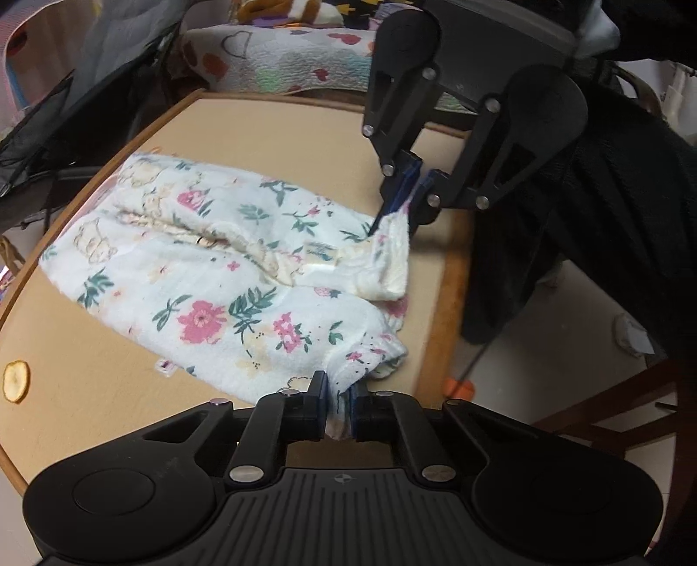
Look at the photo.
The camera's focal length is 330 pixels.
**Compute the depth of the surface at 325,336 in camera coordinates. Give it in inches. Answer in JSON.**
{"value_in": 6.5}

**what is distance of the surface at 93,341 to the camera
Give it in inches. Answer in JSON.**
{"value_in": 7.3}

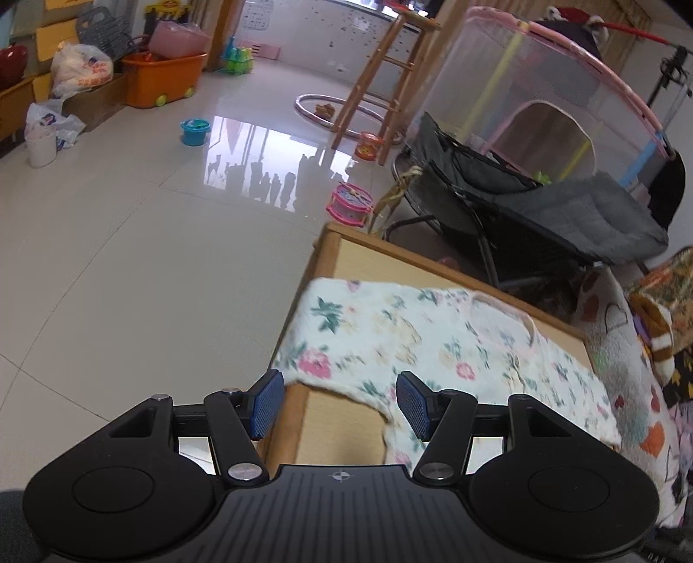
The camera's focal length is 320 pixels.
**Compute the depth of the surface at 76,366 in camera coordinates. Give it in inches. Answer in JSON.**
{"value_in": 22.1}

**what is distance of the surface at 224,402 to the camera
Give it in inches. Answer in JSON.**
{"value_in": 3.6}

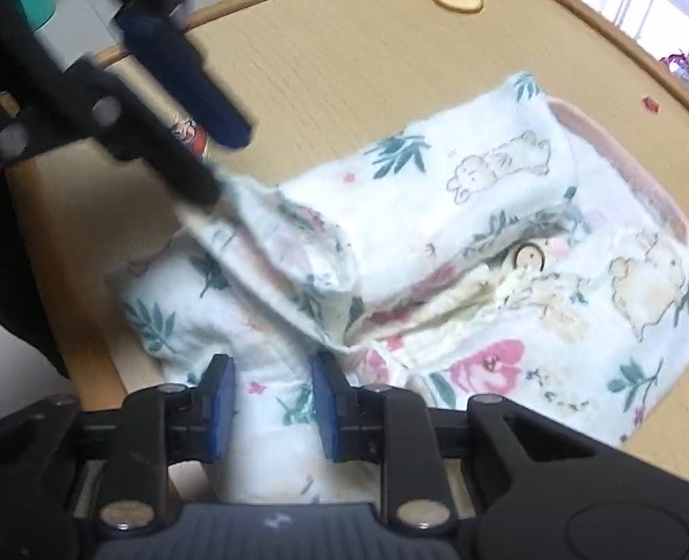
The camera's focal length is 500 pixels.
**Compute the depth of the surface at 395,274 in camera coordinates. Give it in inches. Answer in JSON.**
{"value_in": 7.3}

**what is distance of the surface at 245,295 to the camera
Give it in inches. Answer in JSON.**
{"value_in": 6.6}

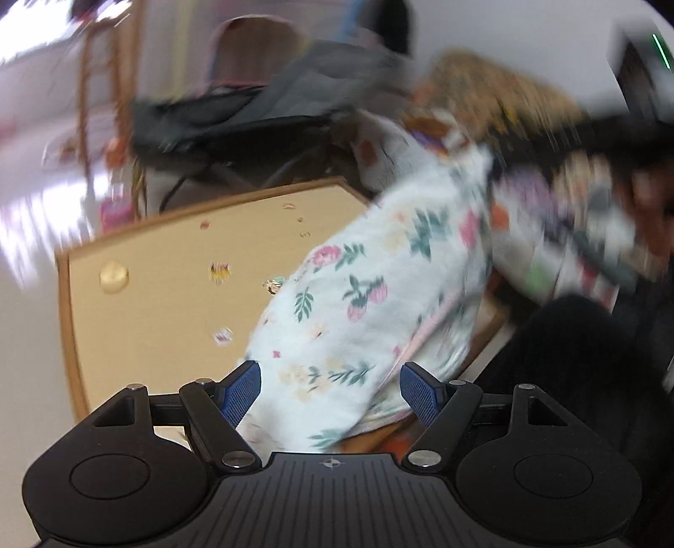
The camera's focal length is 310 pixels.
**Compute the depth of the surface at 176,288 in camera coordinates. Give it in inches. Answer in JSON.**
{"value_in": 12.8}

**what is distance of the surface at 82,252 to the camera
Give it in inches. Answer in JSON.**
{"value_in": 12.7}

